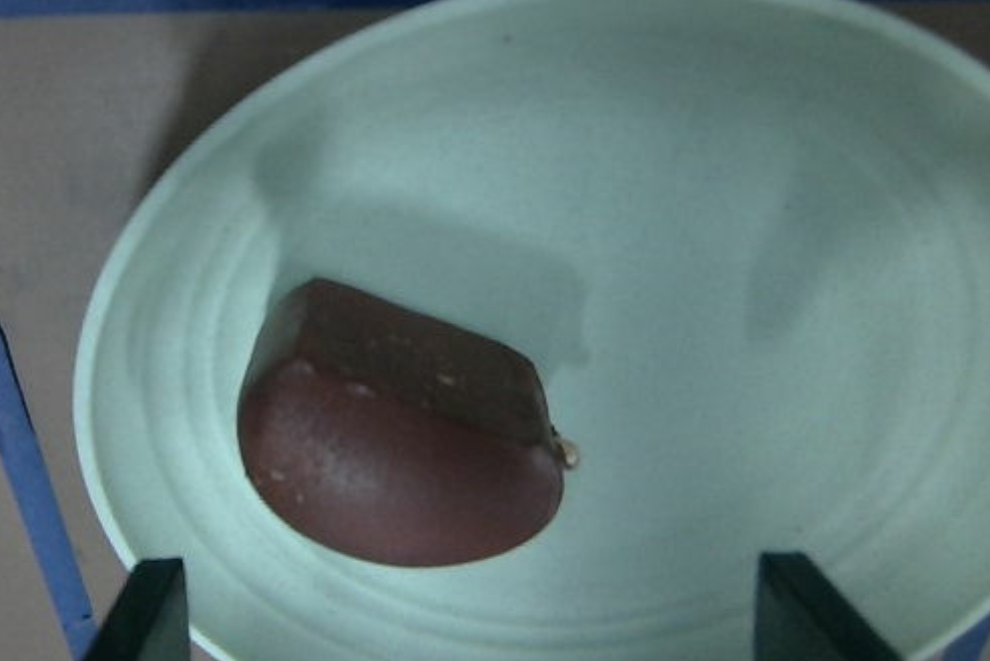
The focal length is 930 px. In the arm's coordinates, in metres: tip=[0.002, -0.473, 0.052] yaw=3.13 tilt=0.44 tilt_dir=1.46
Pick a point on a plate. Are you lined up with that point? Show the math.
Plate: pixel (733, 199)
Where the gripper would land: (463, 531)
Offset right in the picture ≈ 0.050 m
Offset up in the picture ≈ 0.049 m
Picture right, in the arm's axes = (cos(yaw), sin(yaw)) = (cos(3.13), sin(3.13)) = (-1.000, 0.012)
Picture up, in the arm's axes = (-sin(yaw), cos(yaw)) = (-0.012, -1.000)
Move = offset right · picture right + offset up · picture up = 0.050 · (-1.000, 0.012) + 0.049 · (-0.012, -1.000) = (-0.051, -0.048) m
Goal = tip + move = (0.002, -0.473) + (-0.051, -0.048) = (-0.049, -0.521) m
Distance to move = √((-0.051)² + (-0.048)²) = 0.070 m
Lined up (within 0.02 m)? 0.070 ≥ 0.02, so no
